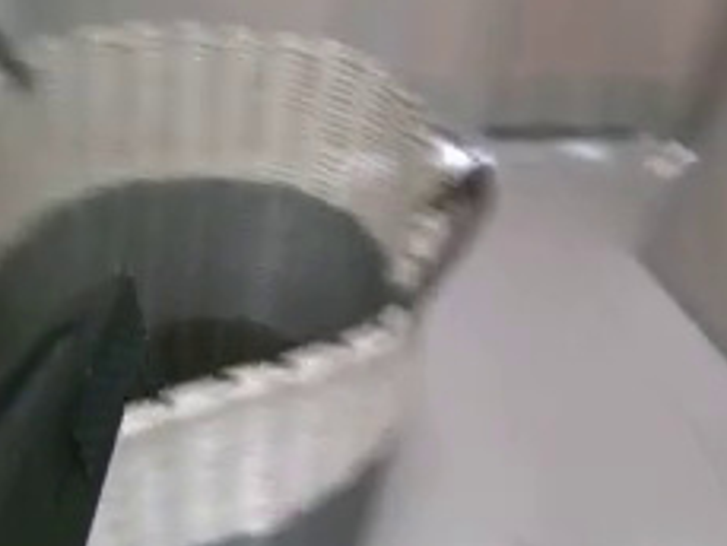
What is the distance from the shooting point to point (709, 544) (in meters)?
1.084

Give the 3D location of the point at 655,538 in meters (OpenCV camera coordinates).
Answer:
(0.320, 0.290, 1.085)

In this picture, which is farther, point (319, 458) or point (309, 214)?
point (309, 214)

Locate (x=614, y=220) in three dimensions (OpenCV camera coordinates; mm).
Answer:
(392, -81, 1577)

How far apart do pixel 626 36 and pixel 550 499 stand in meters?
0.903

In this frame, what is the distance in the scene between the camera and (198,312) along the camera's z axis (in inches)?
40.62

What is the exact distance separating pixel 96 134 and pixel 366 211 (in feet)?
0.795

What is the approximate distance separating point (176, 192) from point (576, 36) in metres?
0.936

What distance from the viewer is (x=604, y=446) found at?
46.90 inches

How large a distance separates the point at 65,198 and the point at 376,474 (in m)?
0.349

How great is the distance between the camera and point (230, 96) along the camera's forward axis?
3.006ft

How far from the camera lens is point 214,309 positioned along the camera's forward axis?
40.75 inches

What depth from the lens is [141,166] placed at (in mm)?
915

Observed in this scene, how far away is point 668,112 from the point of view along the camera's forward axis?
1.784m

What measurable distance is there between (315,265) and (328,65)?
0.197 metres

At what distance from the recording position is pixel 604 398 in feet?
4.130

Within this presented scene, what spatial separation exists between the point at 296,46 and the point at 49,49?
0.213 m

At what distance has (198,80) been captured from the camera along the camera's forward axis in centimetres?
89.6

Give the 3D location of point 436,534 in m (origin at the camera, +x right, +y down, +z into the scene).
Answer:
(0.077, 0.273, 1.051)
